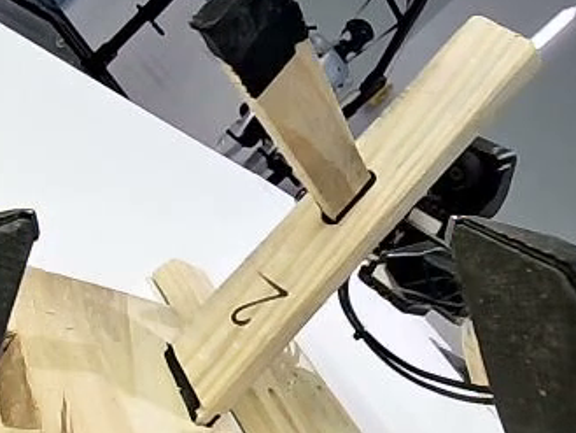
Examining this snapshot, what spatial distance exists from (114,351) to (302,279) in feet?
0.297

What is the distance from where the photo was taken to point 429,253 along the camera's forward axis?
318 mm

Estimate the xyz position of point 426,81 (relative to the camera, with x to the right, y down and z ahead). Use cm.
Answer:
(7.0, -6.8, 26.9)

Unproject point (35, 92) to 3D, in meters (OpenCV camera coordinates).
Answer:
(-0.205, -0.101, 0.415)

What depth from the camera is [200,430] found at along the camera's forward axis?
24.9 centimetres

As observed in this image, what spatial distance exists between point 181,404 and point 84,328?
5.8 cm

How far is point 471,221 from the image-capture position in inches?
3.81

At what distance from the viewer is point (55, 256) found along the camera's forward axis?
0.906 feet

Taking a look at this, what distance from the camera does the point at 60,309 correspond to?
22.9cm

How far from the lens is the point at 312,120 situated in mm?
213

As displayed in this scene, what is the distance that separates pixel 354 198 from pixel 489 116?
0.076m

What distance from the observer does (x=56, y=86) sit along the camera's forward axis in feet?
1.509

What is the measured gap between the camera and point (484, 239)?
90mm

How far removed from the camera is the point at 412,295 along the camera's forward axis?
0.328 m

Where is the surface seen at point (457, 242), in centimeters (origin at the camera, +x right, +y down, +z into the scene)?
(3.1, 0.5, 10.0)
